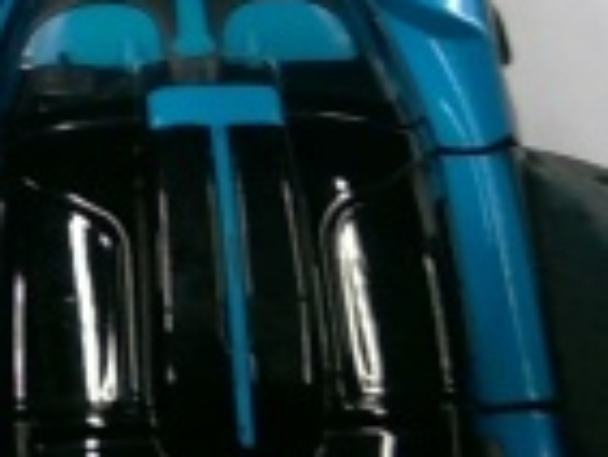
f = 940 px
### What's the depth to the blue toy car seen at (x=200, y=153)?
About 7.9 centimeters.

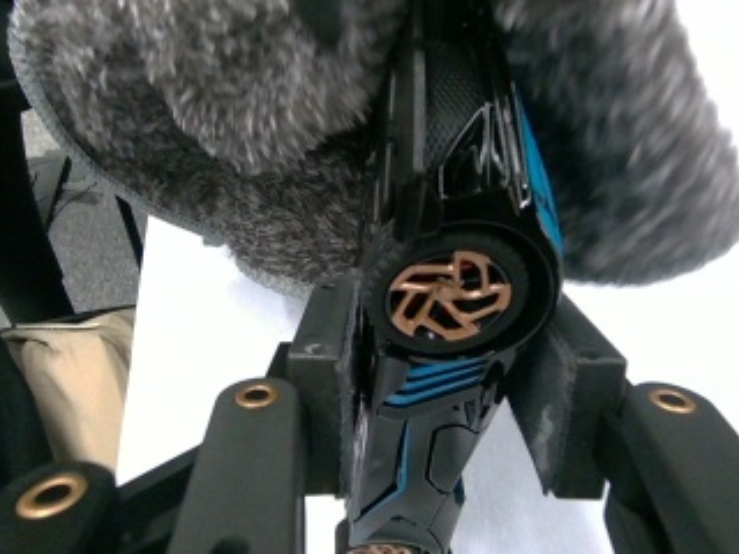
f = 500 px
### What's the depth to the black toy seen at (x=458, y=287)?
About 7.4 centimeters.

